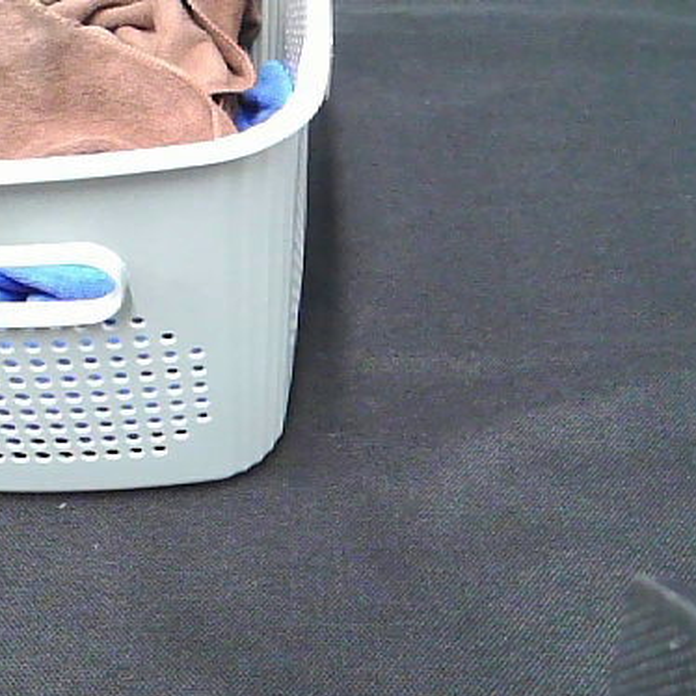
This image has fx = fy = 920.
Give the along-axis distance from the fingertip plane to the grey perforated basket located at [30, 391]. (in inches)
~9.5 inches
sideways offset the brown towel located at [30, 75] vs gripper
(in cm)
Left 10.2 centimeters
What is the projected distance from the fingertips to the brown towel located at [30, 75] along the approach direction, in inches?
~15.0 inches
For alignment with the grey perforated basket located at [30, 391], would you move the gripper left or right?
Left
